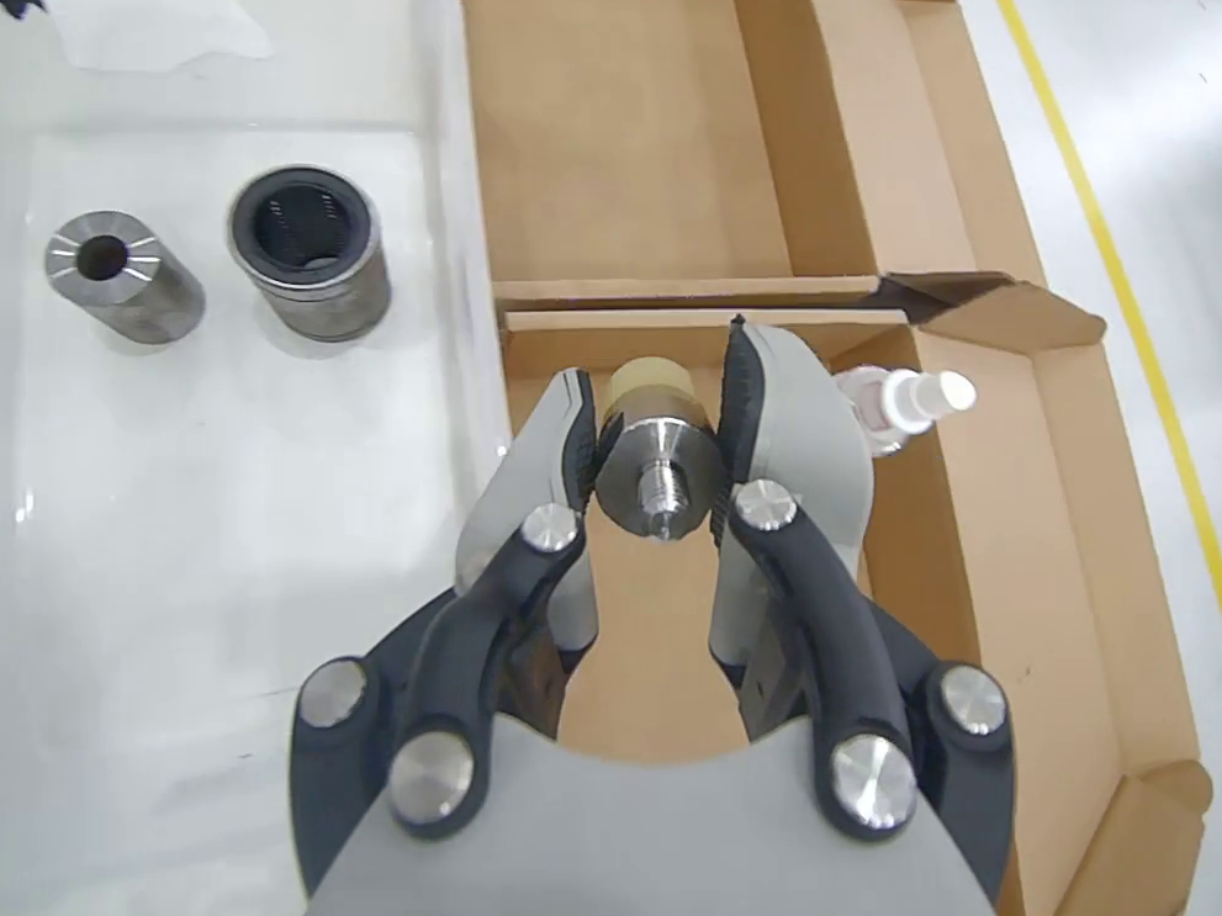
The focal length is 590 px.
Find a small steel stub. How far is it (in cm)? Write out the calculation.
Position in the image: (104, 263)
Edge pixels: (99, 319), (154, 234)
Size in the image = √((154 - 99)² + (319 - 234)²) = 101 px
Real size ≈ 3.8 cm
Distance = focal length · real size / size in the image = 590 · 3.8 / 101 = 22.2 cm
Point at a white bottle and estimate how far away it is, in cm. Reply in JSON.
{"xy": [893, 403], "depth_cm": 23.5}
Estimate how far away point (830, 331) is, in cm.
30.7
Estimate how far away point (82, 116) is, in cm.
25.1
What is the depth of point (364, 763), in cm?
6.6
